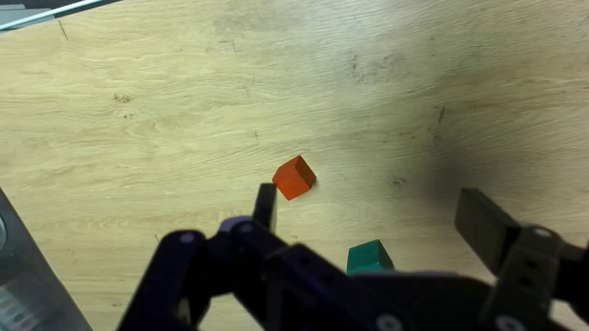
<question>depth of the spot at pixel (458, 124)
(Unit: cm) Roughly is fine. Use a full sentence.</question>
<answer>The spot at pixel (458, 124) has a depth from the camera of 41 cm.</answer>
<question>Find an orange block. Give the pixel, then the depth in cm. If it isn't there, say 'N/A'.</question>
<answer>(292, 178), 44 cm</answer>
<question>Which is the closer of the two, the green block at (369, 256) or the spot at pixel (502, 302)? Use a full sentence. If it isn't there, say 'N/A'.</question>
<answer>Looking at the green block at (369, 256) and the spot at pixel (502, 302), what sits nearer the lens is the spot at pixel (502, 302).</answer>
